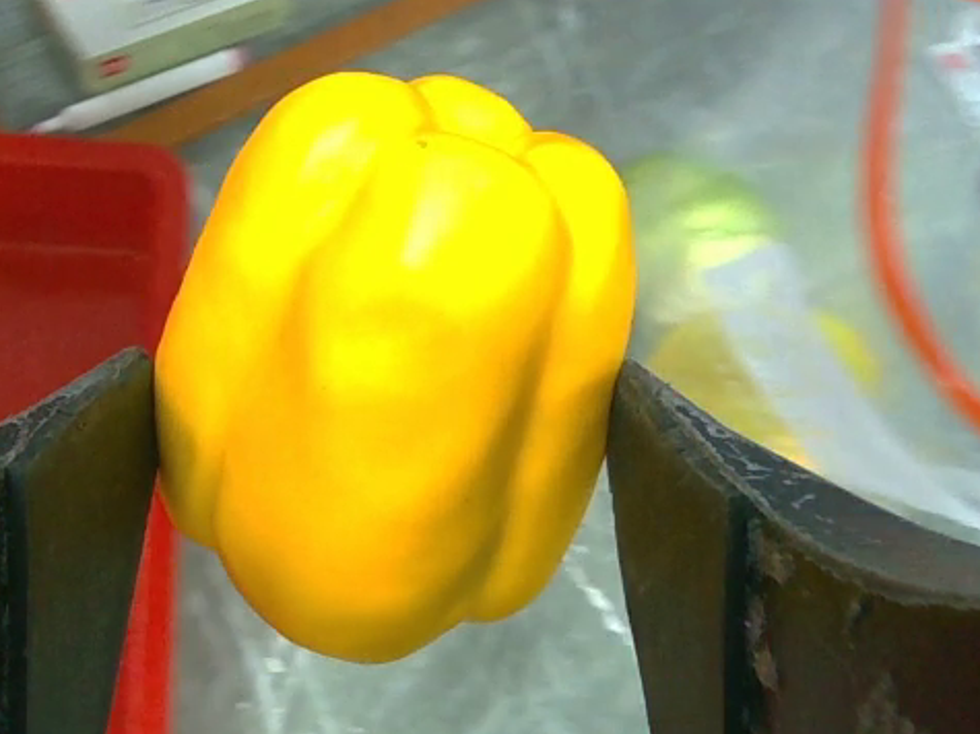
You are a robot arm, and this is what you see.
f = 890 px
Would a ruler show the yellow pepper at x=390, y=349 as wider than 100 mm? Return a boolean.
False
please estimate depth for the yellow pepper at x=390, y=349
I'd estimate 108 mm.
